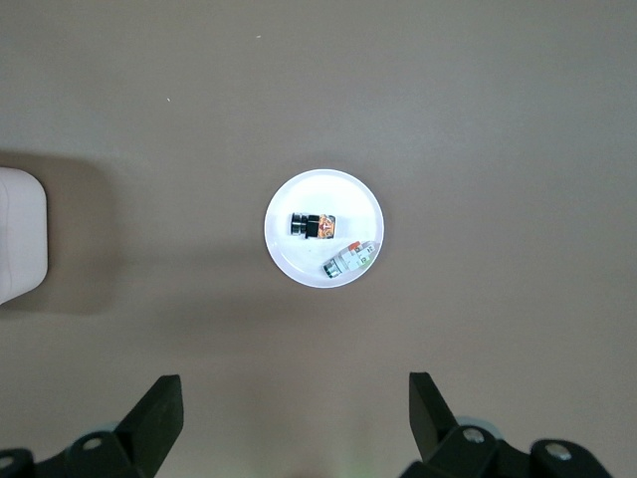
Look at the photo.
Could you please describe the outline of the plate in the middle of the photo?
The plate has a round outline.
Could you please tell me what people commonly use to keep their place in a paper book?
A bookmark
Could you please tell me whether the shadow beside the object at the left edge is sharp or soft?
The shadow has soft, blurred edges.
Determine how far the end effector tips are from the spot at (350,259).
roughly 42.1 cm
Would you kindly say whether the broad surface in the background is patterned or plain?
It looks mostly plain, with only a couple of tiny pale specks.
